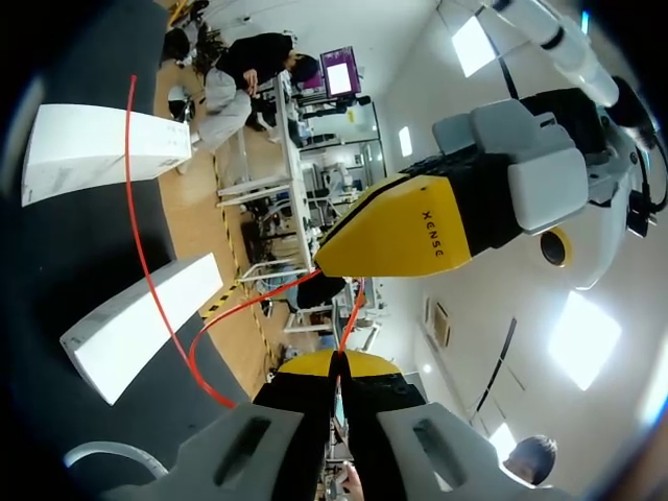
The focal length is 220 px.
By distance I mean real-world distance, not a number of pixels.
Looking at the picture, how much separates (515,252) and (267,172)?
3488 mm

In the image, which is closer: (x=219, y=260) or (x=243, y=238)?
(x=219, y=260)

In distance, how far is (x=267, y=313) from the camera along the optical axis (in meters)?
2.488

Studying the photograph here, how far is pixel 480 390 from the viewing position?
2143 millimetres

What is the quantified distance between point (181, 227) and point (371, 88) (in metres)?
5.016

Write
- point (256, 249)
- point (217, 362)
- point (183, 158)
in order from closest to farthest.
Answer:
1. point (183, 158)
2. point (217, 362)
3. point (256, 249)

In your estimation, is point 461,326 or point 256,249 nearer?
point 256,249

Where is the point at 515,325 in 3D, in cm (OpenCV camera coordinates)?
(174.9, 69.5, 159.5)

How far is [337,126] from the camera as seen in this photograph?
16.753 feet

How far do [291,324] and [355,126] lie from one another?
4.963 m

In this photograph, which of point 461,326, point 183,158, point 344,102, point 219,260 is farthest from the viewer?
point 461,326

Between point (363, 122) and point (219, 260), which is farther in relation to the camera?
point (363, 122)

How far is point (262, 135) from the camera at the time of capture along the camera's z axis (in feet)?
9.985

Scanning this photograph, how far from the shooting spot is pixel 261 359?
204.9 cm

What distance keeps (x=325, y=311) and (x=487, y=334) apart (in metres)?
2.682

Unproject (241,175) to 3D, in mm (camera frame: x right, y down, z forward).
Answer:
(-1105, -897, 2197)

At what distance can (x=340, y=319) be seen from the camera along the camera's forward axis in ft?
10.151

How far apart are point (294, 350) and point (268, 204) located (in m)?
2.049

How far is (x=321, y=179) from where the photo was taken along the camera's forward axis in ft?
10.444

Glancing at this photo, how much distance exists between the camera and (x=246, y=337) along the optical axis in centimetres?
187.8

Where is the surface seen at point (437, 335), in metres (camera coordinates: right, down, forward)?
(1.936, 1.581, 3.836)

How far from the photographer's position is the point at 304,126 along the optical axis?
167.1 centimetres

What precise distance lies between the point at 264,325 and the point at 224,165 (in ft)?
5.859
